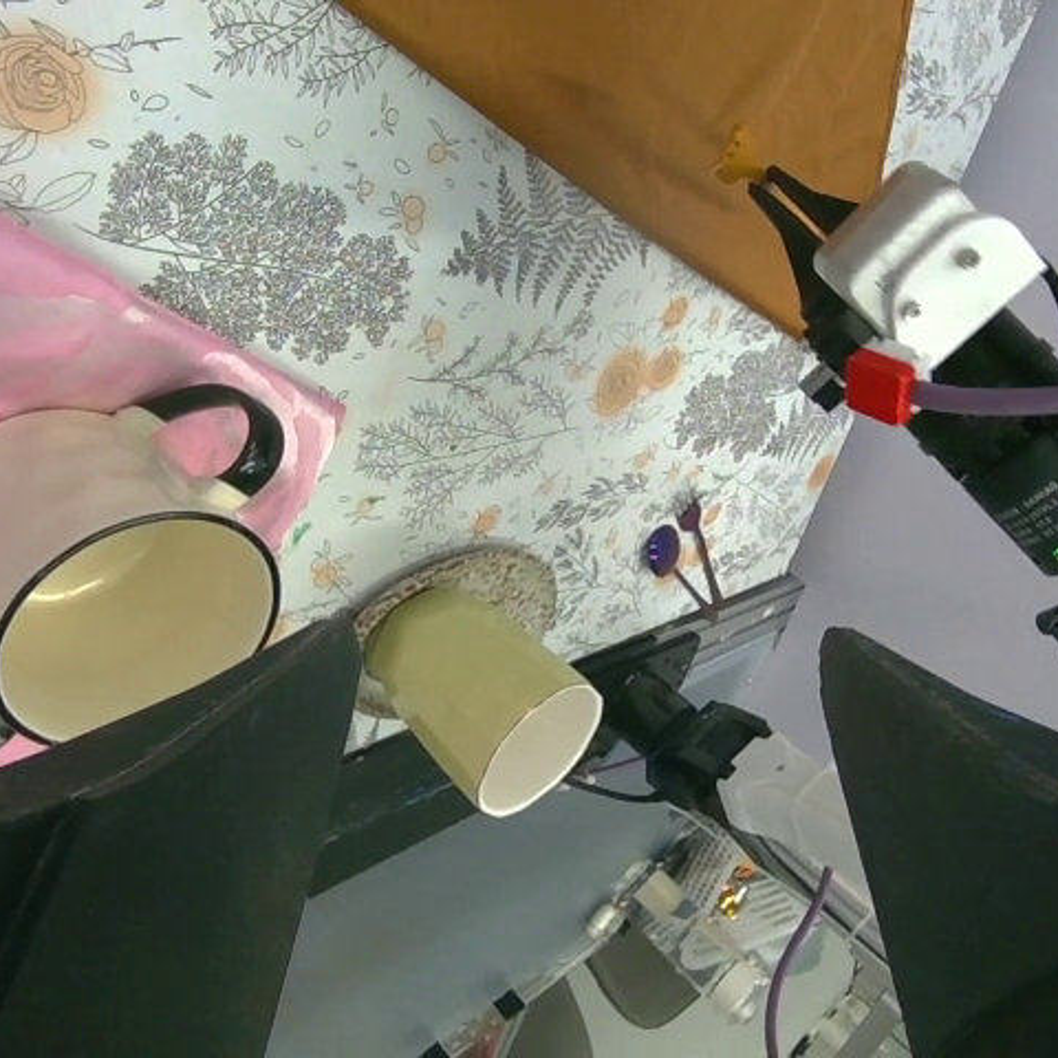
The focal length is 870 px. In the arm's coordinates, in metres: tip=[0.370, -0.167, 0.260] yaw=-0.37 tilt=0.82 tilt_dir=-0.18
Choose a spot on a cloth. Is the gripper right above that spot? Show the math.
Cloth: at (16, 325)
Where the gripper would land: (76, 265)
Gap right in the image ≈ -0.022 m
Gap up in the image ≈ -0.012 m
Image right, in the arm's axes = (cos(yaw), sin(yaw)) = (cos(-0.37), sin(-0.37)) = (0.932, -0.362)
Image up, in the arm's axes = (-sin(yaw), cos(yaw)) = (0.362, 0.932)
Move = gap right × image right + gap up × image up = -0.022 × (0.932, -0.362) + (-0.012) × (0.362, 0.932) = (-0.025, -0.003) m
Goal = tip + move = (0.370, -0.167) + (-0.025, -0.003) = (0.345, -0.170) m
Distance to move = √((-0.025)² + (-0.003)²) = 0.025 m
Lined up (within 0.02 m)? 0.025 ≥ 0.02, so no
